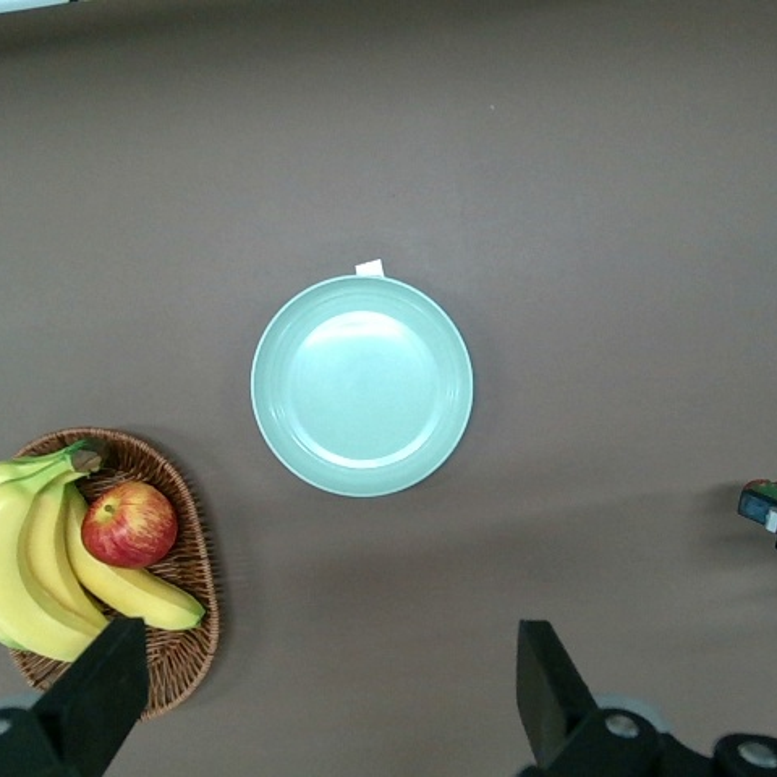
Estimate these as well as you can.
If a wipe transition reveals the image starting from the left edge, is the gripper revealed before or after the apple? After
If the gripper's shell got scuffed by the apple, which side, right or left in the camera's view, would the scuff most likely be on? Left
